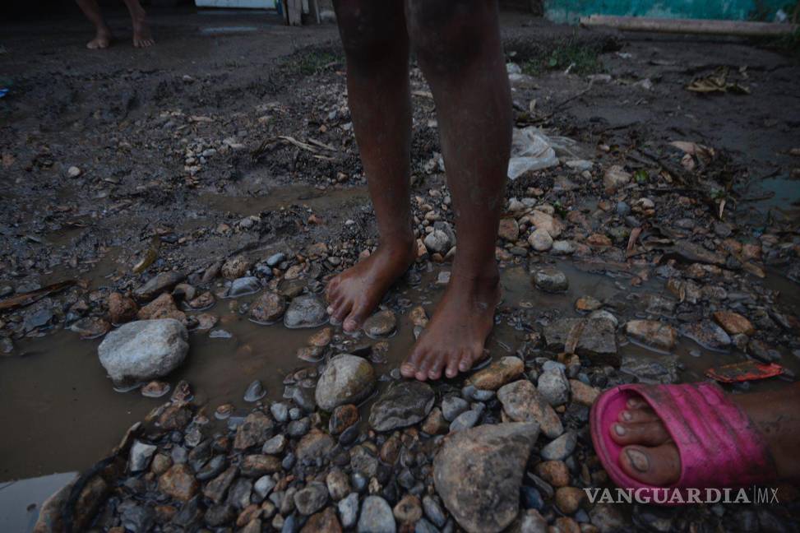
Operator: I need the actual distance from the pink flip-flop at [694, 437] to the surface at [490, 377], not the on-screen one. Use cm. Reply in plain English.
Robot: The vector from the pink flip-flop at [694, 437] to the surface at [490, 377] has a length of 19.7 cm.
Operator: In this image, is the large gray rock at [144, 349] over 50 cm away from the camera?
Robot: Yes.
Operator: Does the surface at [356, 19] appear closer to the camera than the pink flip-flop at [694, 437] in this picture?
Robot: No.
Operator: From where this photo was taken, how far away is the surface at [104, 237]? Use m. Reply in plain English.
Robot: The estimated depth of the surface at [104, 237] from the camera is 0.850 m.
